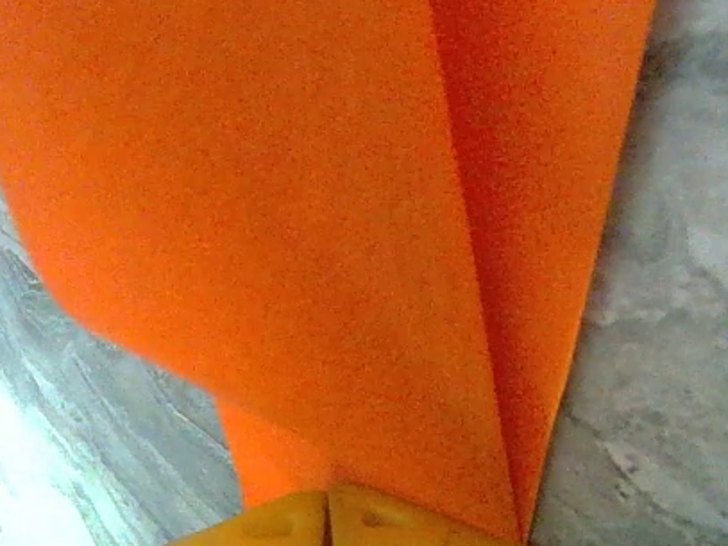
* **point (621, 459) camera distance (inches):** 2.5
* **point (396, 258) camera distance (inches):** 2.9
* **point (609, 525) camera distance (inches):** 2.6
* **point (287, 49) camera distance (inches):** 2.9
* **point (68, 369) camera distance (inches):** 6.7
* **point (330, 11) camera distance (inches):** 2.8
